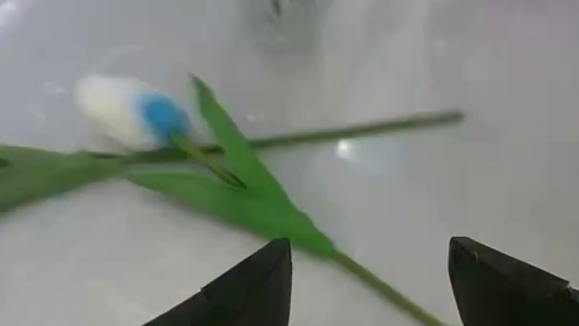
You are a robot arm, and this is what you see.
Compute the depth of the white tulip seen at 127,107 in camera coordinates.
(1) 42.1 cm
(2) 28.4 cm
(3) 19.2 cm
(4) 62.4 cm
3
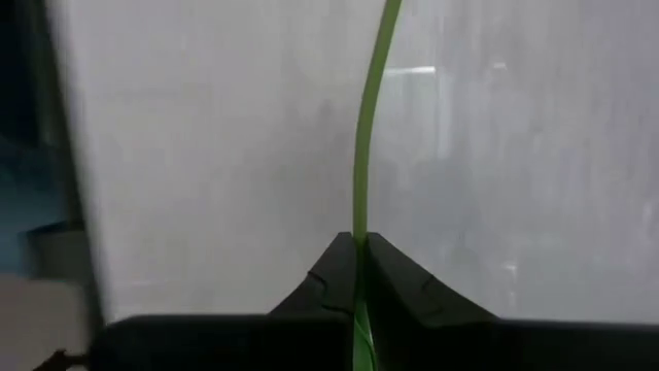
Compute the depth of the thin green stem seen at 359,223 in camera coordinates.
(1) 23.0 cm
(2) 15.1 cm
2
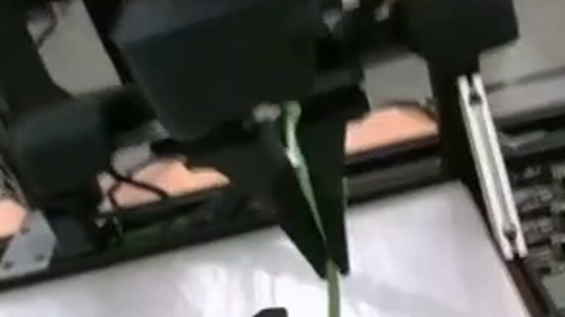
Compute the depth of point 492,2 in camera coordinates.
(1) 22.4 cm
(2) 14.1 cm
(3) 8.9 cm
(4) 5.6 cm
1
